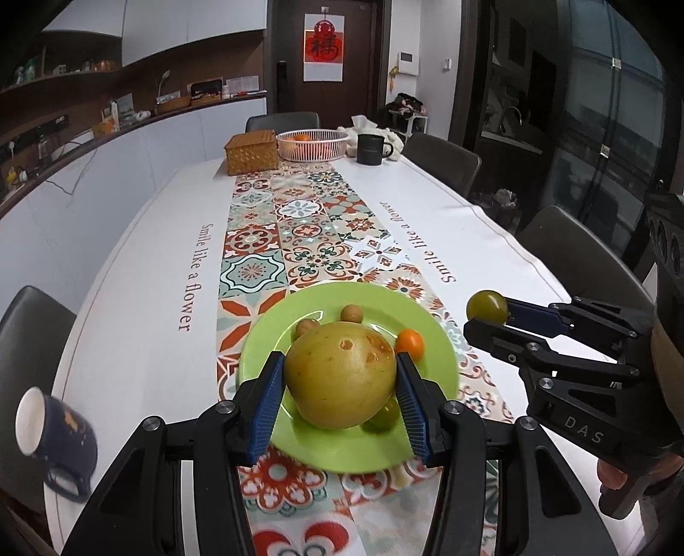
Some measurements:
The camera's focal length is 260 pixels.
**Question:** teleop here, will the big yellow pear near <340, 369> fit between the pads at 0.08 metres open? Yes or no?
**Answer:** Yes

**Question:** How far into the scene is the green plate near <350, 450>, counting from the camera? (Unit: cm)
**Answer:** Estimated at 19 centimetres.

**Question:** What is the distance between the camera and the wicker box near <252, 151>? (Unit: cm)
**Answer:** The camera is 66 centimetres from the wicker box near <252, 151>.

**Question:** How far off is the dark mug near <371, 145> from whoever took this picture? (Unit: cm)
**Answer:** About 73 centimetres from the camera.

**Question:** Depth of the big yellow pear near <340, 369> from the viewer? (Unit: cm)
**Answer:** Around 9 centimetres.

